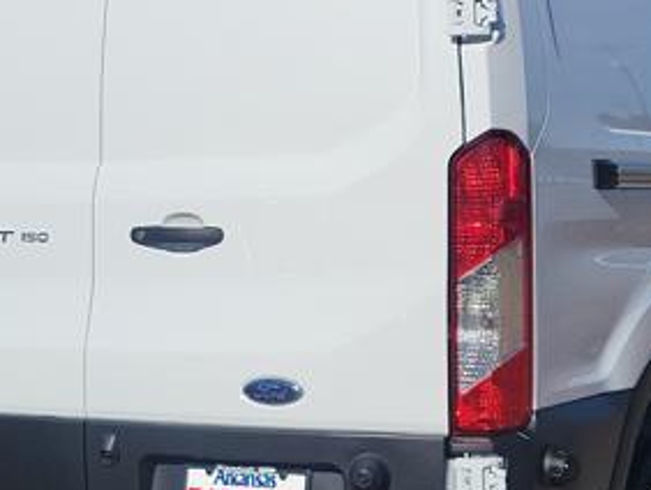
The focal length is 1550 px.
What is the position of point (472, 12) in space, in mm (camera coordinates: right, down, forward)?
(338, -535, 3552)

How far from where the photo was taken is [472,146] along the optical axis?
3551mm

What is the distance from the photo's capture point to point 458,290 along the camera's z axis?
3.56 m

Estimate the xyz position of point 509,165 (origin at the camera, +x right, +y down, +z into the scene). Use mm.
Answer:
(425, -184, 3574)

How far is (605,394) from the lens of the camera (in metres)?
3.97

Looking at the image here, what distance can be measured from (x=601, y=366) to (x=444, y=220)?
70 cm

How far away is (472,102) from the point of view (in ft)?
11.7

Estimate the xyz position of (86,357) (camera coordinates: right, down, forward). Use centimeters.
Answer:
(-60, 28, 395)

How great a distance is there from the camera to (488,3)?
356cm

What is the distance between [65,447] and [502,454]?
114 centimetres

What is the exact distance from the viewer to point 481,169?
356cm

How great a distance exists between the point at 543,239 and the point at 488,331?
29 cm

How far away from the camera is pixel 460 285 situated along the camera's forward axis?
11.7 feet

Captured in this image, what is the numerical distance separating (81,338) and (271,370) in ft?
1.80

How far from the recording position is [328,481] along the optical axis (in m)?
3.68

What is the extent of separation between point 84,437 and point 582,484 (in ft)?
4.10

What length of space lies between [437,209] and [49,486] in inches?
49.3

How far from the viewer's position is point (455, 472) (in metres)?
3.55
